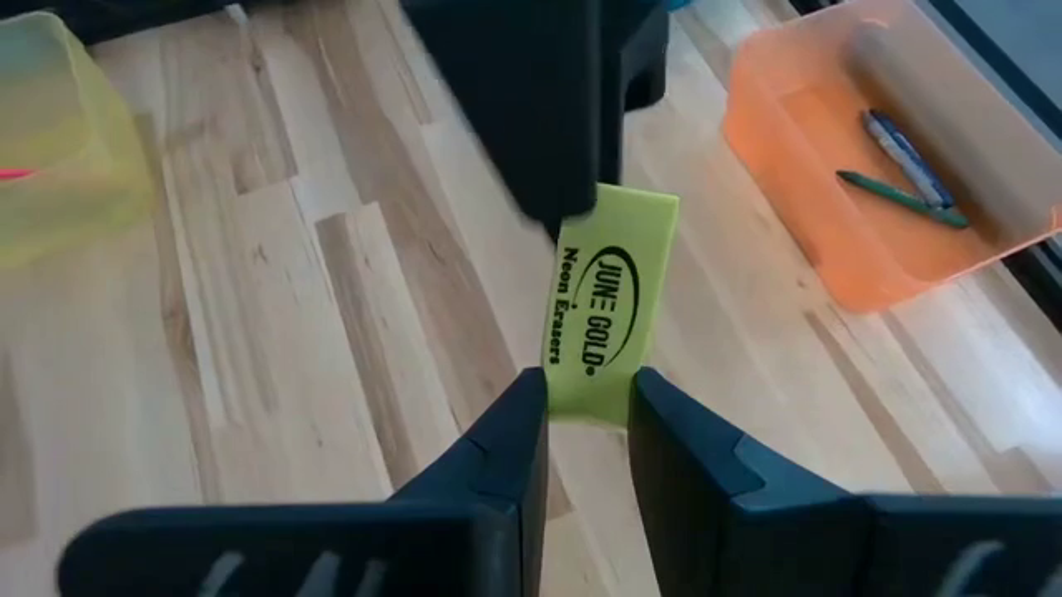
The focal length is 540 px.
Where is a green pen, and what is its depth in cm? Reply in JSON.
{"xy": [946, 216], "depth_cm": 35.3}
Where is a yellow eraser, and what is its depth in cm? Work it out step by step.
Location: (614, 242)
Edges: (576, 417), (626, 190)
Size in the image = √((626 − 576)² + (417 − 190)²) = 232 px
Physical size ≈ 4.4 cm
Distance from the camera = focal length × physical size ÷ size in the image = 540 × 4.4 ÷ 232 = 10.2 cm
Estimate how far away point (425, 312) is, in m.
0.334
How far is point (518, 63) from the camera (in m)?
0.086
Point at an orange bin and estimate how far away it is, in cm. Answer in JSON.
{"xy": [865, 57], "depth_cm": 38.2}
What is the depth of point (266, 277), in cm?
34.3
